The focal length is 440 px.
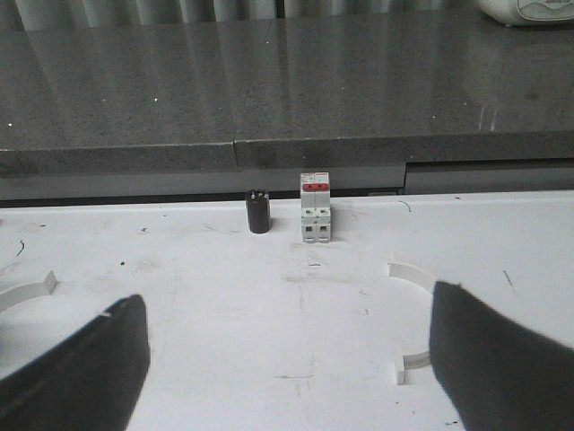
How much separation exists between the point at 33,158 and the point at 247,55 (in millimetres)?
431

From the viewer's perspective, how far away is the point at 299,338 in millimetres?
434

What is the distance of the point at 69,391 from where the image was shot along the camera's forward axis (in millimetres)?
78

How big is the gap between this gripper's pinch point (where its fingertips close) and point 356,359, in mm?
323

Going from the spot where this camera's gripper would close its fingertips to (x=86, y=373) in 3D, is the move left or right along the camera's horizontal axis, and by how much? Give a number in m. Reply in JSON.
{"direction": "left", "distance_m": 0.040}

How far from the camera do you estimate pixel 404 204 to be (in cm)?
59.6

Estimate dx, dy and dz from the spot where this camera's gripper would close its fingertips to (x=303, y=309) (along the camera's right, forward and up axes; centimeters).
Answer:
(1.7, 34.8, -7.7)

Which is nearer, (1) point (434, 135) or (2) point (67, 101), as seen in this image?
(1) point (434, 135)

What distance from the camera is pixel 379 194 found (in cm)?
62.3

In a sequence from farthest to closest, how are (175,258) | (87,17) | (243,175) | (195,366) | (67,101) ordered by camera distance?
(87,17)
(67,101)
(243,175)
(175,258)
(195,366)

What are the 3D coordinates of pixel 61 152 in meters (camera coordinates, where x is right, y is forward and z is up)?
(-0.294, 0.588, 0.070)

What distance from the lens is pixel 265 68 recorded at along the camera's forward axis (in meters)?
0.783

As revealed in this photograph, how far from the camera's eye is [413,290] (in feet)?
1.561

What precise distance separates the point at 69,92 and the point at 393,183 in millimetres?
557

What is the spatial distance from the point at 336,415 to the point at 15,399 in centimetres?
34.4

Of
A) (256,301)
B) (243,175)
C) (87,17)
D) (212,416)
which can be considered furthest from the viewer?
(87,17)

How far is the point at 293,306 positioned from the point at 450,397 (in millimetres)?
366

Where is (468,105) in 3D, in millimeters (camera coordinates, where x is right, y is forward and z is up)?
(252, 608, 136)

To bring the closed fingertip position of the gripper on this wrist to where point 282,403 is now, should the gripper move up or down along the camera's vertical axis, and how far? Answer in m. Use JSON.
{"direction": "down", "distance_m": 0.139}

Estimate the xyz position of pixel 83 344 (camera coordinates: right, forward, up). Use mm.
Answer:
(-40, 88, -27)

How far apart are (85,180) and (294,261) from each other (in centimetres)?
32.5

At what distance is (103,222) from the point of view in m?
0.611

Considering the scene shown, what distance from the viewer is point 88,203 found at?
2.131 feet

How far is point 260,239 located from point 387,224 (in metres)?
0.162

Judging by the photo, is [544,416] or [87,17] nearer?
[544,416]

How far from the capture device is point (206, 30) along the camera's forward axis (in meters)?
1.007
